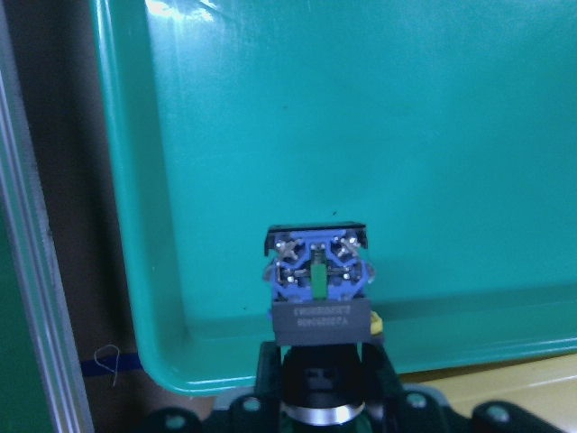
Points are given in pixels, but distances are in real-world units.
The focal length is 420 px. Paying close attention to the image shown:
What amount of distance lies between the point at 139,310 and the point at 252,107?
12.3 cm

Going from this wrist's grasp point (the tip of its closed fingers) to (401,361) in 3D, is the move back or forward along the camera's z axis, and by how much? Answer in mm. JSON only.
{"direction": "forward", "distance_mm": 67}

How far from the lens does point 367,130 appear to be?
9.20 inches

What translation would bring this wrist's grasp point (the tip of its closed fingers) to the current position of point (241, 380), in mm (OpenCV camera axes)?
(-38, 29, 62)

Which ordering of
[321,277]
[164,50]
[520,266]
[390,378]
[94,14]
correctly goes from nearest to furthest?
[390,378], [321,277], [94,14], [164,50], [520,266]

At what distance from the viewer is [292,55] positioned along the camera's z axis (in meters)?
0.227

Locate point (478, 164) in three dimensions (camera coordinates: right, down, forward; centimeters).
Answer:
(10.7, -3.0, 23.9)

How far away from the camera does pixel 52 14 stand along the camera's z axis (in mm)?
218

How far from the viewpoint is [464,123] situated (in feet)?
0.774

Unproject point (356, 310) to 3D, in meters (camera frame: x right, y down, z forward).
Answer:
(0.023, 0.033, 0.148)

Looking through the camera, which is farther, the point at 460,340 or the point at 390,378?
the point at 460,340

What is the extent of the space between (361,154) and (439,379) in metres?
0.129

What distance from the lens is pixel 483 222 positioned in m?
0.242

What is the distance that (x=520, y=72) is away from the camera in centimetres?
23.5

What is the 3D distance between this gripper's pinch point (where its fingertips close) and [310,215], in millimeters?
97

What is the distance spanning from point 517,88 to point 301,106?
0.123 m

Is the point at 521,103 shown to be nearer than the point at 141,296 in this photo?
No

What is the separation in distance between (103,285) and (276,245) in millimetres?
130

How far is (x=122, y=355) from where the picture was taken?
241 mm

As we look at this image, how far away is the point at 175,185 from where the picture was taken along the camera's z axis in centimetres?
23.1

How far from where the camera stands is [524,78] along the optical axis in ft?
0.772

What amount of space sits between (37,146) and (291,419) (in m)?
0.193

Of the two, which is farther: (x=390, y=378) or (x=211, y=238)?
(x=211, y=238)

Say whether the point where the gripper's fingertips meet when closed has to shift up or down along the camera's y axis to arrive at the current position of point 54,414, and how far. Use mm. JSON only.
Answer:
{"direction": "down", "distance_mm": 25}

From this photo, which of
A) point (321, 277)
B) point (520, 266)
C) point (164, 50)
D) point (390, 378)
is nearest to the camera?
point (390, 378)

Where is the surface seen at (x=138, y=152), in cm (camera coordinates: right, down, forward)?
(-7.7, -3.3, 21.3)

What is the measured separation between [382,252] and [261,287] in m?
0.072
